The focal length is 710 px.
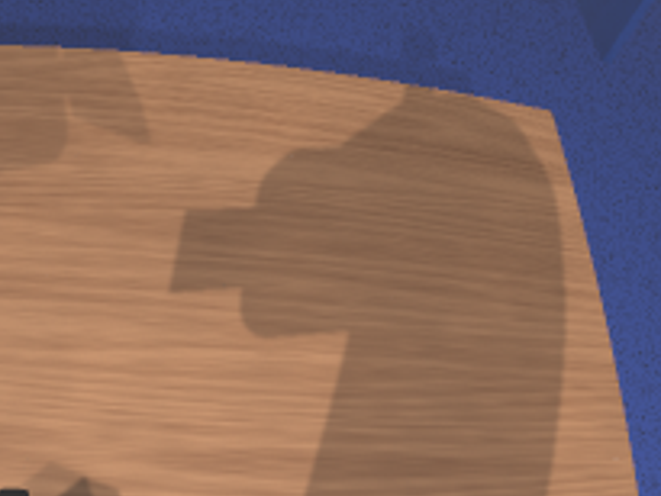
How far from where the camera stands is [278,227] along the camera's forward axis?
334 mm

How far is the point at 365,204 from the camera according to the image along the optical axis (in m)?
0.353

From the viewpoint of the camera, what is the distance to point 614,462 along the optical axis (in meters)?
0.306

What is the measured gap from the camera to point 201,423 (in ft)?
0.901

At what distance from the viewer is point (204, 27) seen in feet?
5.843

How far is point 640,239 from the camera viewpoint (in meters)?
1.724

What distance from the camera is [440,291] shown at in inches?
13.18

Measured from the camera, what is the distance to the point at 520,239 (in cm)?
36.4
